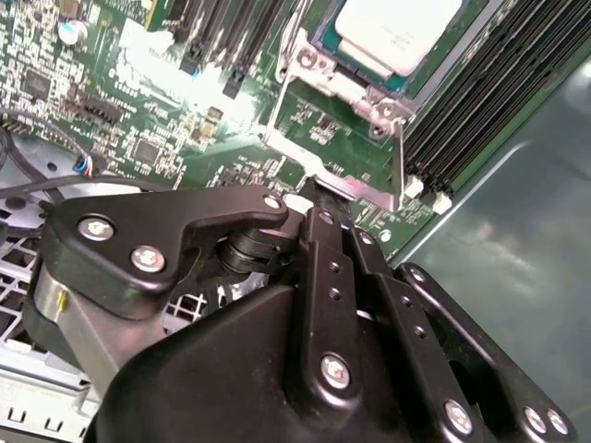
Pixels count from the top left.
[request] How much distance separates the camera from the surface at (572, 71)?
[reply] 17.4 cm
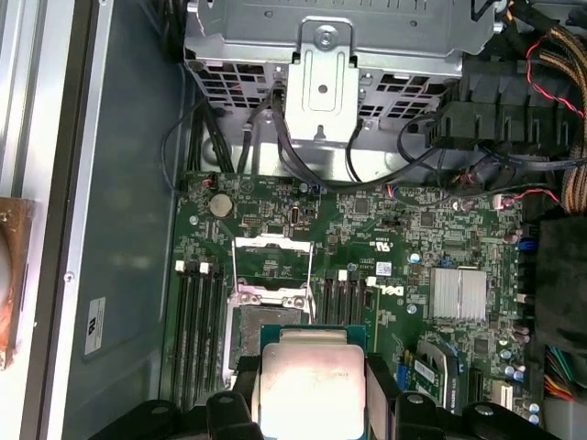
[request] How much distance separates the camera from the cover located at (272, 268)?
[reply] 31.7 cm
